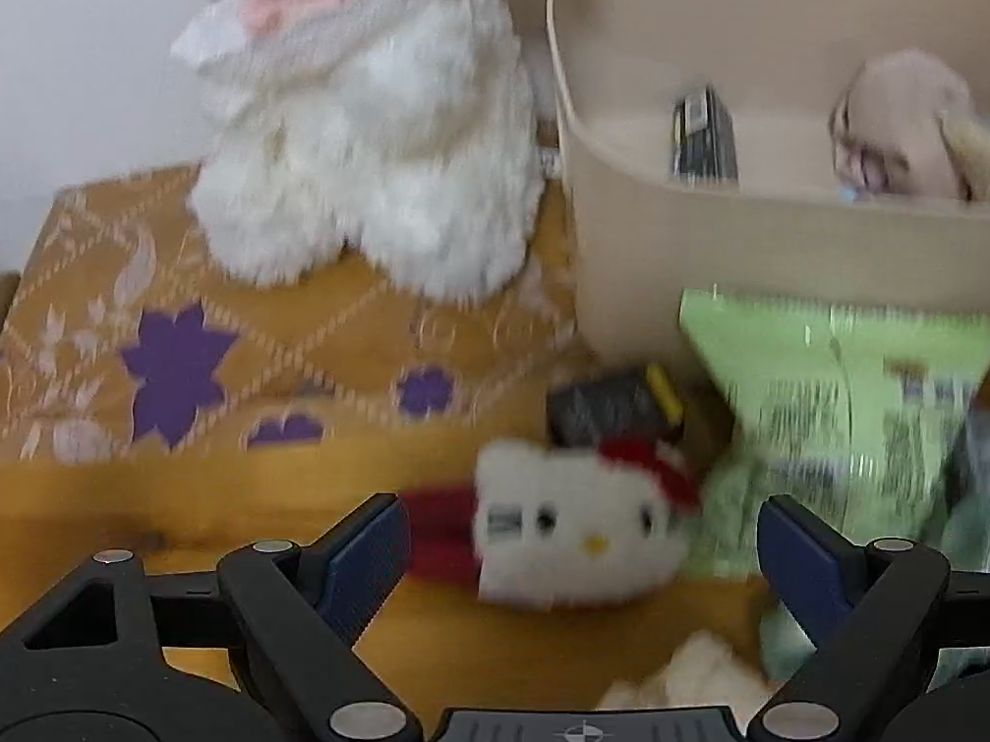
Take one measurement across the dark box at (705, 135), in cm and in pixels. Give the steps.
Physical size ≈ 3.2 cm
Opposite edges: (671, 135), (733, 135)
Size in the image = 733 - 671 = 62 px
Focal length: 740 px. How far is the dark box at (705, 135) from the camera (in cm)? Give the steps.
Depth = focal length × physical size / size in the image = 740 × 3.2 / 62 = 38.2 cm
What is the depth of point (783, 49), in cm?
35.6
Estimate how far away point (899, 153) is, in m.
0.326
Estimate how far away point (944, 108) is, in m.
0.317
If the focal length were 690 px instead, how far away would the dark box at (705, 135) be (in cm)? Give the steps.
Depth = focal length × physical size / size in the image = 690 × 3.2 / 62 = 35.6 cm
